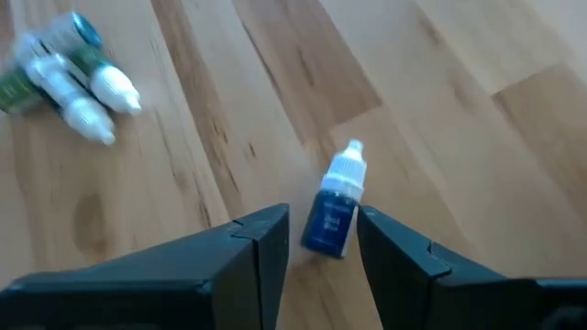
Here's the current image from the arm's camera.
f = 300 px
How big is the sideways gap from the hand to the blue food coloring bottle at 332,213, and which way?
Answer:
right by 0.2 cm
